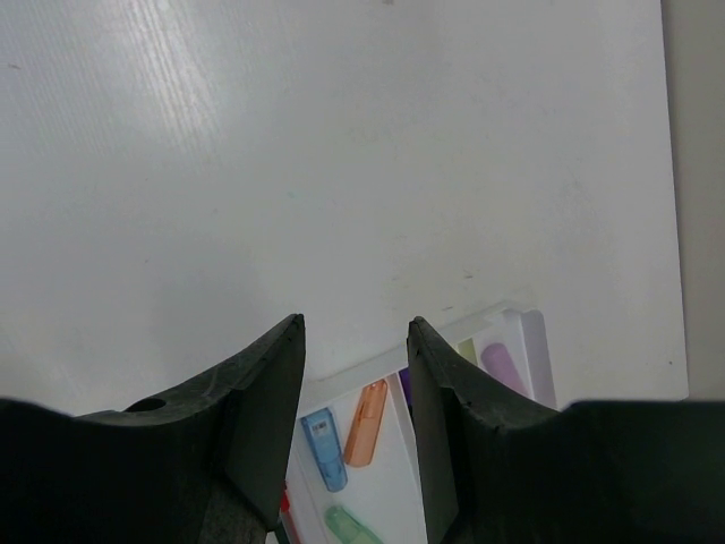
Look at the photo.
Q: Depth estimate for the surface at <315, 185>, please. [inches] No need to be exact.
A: 14
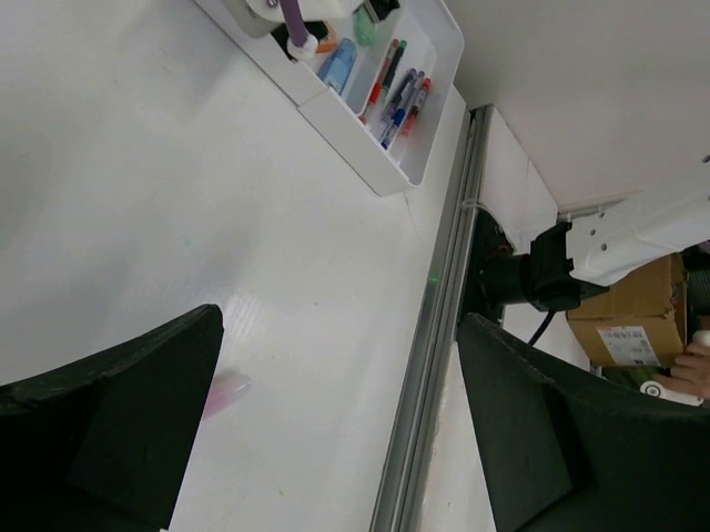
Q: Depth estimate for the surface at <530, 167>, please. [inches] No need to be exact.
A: 30
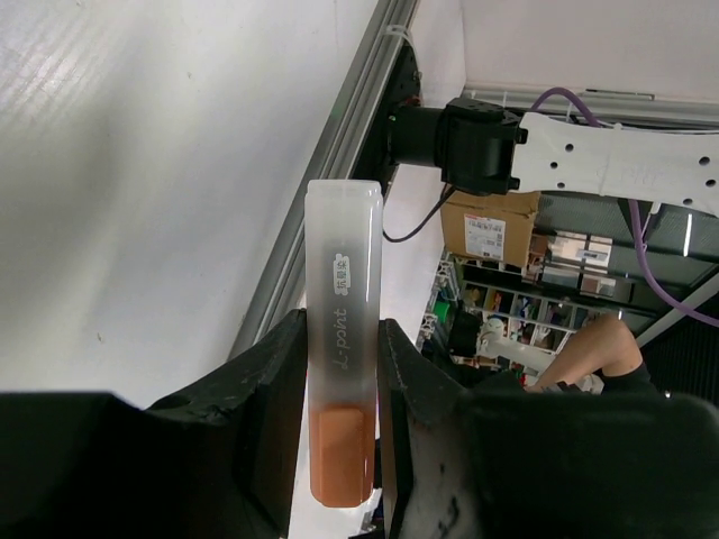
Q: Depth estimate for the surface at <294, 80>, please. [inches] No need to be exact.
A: 13
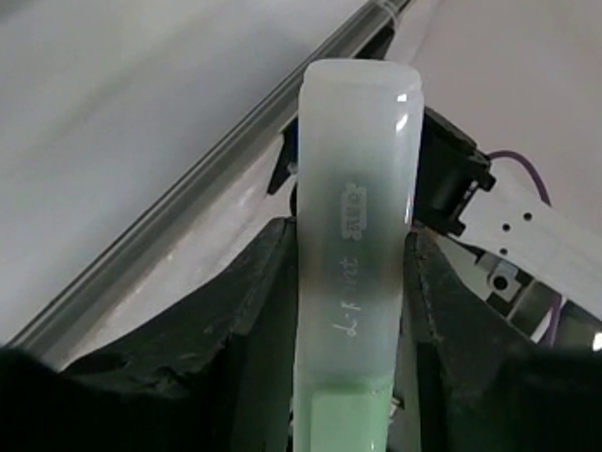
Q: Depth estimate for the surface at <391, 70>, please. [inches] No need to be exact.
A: 5
